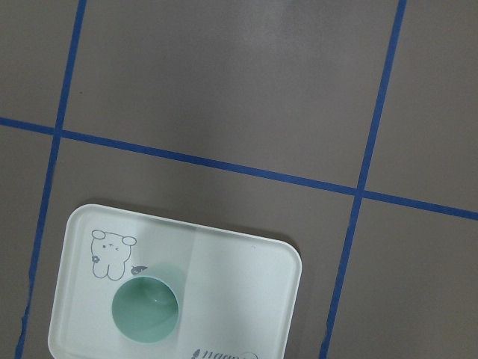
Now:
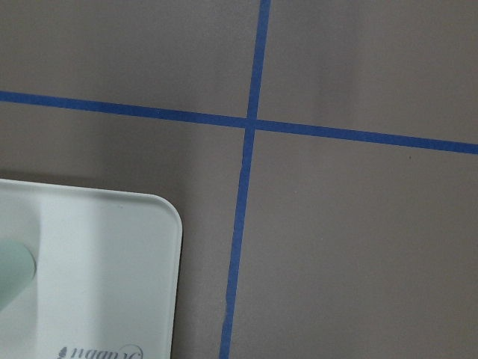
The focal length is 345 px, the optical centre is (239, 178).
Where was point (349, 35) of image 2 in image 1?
[442, 132]
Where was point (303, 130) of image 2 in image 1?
[399, 201]
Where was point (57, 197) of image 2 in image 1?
[207, 235]
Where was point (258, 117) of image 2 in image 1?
[365, 189]
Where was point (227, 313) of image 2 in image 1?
[325, 336]
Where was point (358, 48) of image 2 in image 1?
[448, 143]
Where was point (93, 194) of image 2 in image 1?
[234, 236]
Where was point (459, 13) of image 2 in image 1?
out of view
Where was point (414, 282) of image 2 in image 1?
[474, 325]
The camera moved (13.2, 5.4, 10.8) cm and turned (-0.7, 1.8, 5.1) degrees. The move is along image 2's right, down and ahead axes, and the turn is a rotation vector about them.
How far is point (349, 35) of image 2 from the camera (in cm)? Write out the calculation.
In image 1: (442, 132)
Lens distortion: small
Without the rotation = (442, 132) rotated by (0.7, -1.8, -5.1) degrees = (423, 111)
Disparity in y = 111 − 35 = 76 px
Pixels from centre = 111 − 178 = -67 px
Depth = (focal length × move down − pixels from centre × move ahead) / disparity = (345 × 5.4 − (-67) × 10.8) / 76 = (1863 − (-723.6)) / 76 = 2586.6 / 76 = 34.0 cm
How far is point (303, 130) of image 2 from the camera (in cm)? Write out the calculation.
In image 1: (399, 201)
Lens distortion: small
Without the rotation = (399, 201) rotated by (0.7, -1.8, -5.1) degrees = (387, 183)
Disparity in x = 387 − 303 = 84 px
Pixels from centre = 387 − 239 = 148 px
Depth = (focal length × move right − pixels from centre × move ahead) / disparity = (345 × 13.2 − 148 × 10.8) / 84 = (4554 − 1598.4) / 84 = 2955.6 / 84 = 35.2 cm
